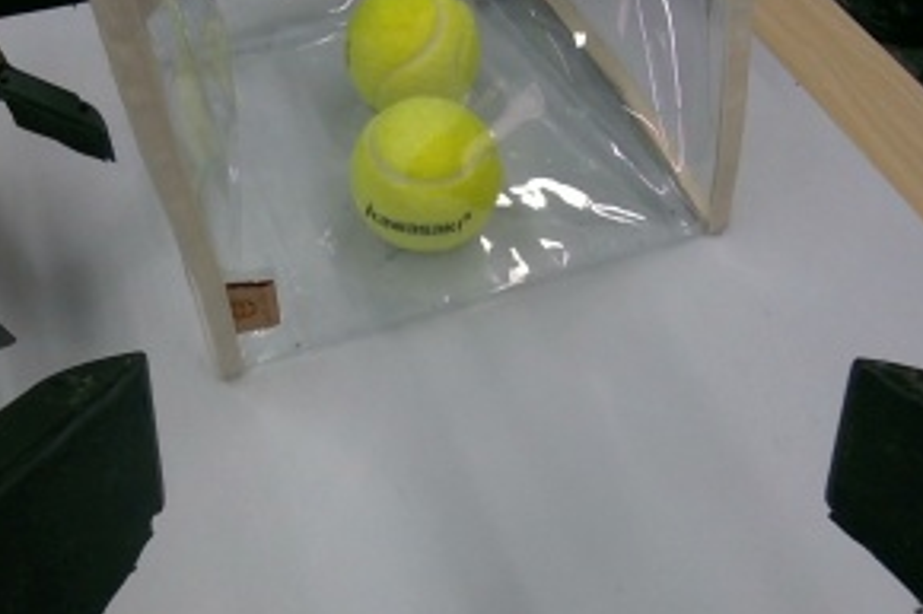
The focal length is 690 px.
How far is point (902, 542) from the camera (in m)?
0.080
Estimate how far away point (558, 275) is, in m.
0.328
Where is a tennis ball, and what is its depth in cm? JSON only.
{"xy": [424, 154], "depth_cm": 28.2}
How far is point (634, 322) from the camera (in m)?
0.317
